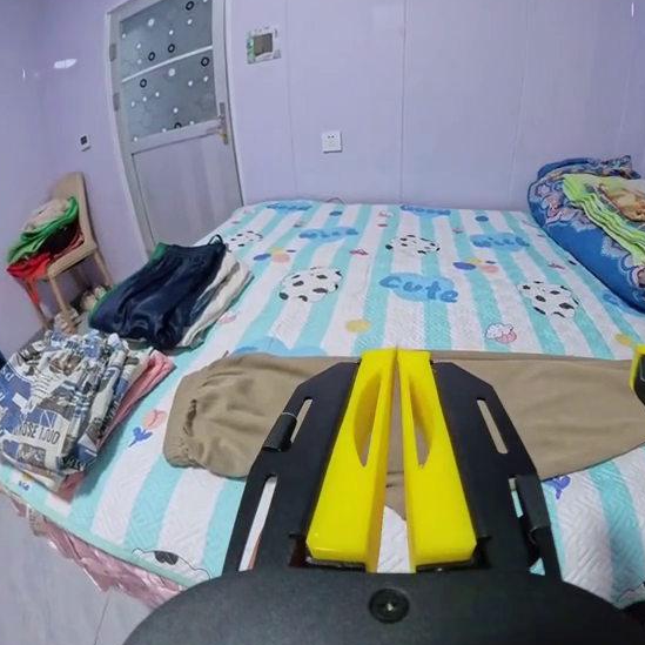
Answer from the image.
The actual distance between the point at (451, 71) and the point at (154, 423) is close to 1.83m.
For the point at (381, 146) versus the point at (237, 252), closer to the camera is the point at (237, 252).
Relative to the camera, the point at (154, 423) sits at a depth of 0.61m.
The depth of the point at (243, 230) is 1.51m.
The distance from the point at (270, 193) to the point at (381, 146) is 0.69m.
Subtracting the depth of the point at (451, 71) from that of the point at (270, 193) gives 0.62m.
The estimated distance from the point at (243, 230) to the point at (237, 252) is 0.27m.
